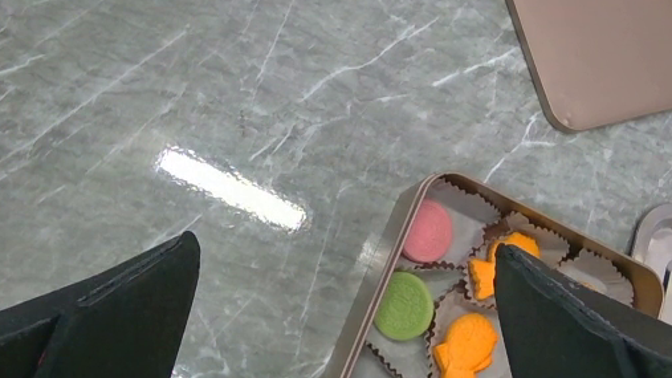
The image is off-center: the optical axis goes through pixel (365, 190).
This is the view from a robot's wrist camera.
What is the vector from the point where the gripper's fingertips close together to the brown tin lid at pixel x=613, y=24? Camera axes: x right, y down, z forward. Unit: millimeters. (220, -161, 295)
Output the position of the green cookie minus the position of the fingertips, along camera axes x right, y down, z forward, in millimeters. (33, 60, 188)
